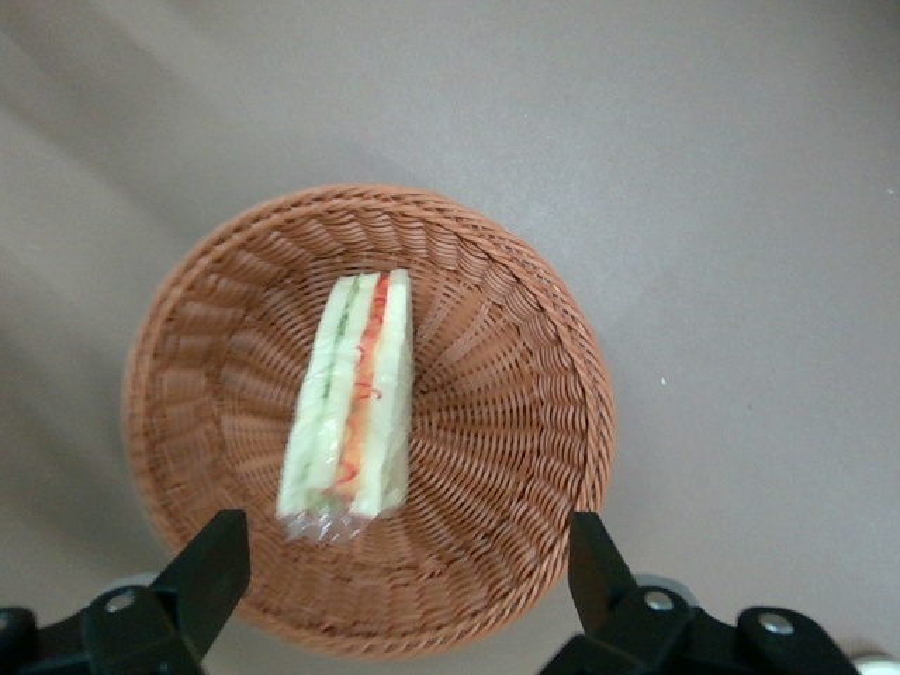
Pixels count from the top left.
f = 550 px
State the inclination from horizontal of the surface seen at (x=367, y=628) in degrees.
56 degrees

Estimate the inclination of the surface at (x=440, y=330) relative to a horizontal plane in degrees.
1 degree

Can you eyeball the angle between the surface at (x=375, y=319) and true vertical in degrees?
41 degrees

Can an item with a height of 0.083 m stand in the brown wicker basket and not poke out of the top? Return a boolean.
False

